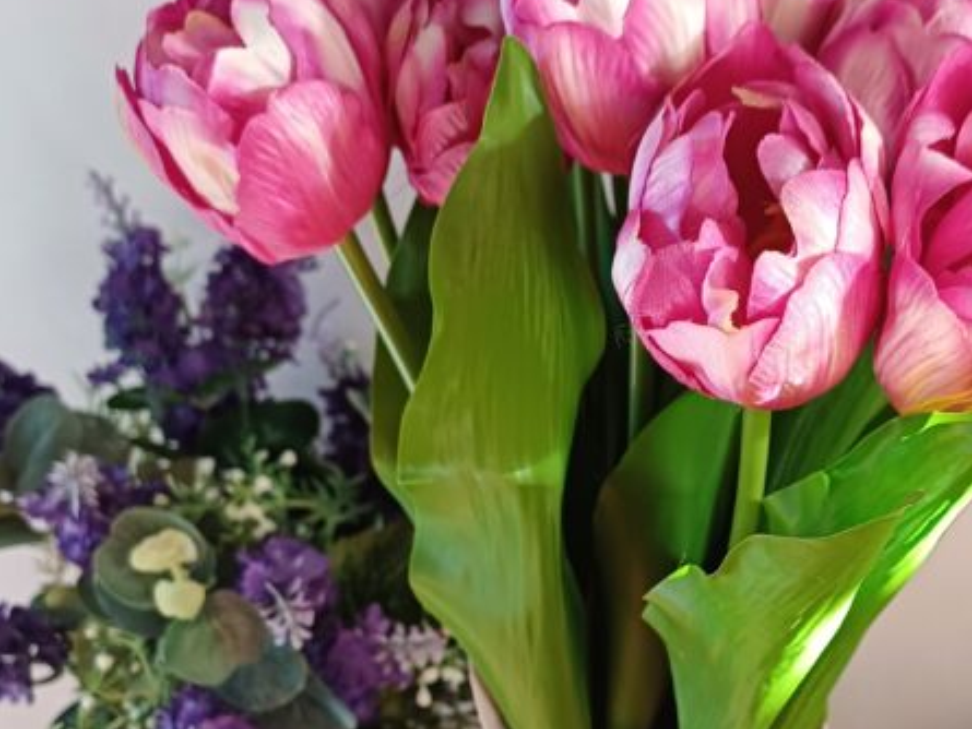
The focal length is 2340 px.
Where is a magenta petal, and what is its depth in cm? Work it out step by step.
Pixel: (309, 171)
Edges: (263, 260), (348, 92)
Size in pixels = √((348 − 263)² + (260 − 92)²) = 188 px
Physical size ≈ 5.5 cm
Distance = focal length × physical size / size in pixels = 2340 × 5.5 / 188 = 68.5 cm
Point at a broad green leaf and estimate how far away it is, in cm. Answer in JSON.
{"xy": [510, 433], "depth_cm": 68.5}
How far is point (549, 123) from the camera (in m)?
0.66
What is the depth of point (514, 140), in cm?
65.7
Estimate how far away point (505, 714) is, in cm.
76.5
